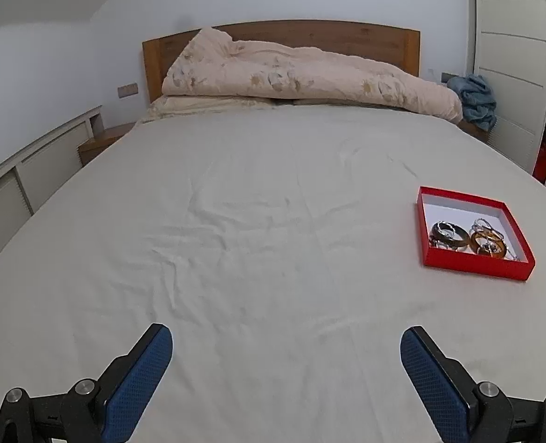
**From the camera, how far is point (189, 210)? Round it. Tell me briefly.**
0.5 meters or so.

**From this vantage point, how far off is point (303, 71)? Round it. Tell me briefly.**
Roughly 1.3 meters.

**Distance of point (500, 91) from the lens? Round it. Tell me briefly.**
1.2 meters.

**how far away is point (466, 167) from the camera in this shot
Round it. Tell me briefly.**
Looks like 0.7 meters.

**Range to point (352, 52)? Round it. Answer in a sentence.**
I'd say 1.5 meters.

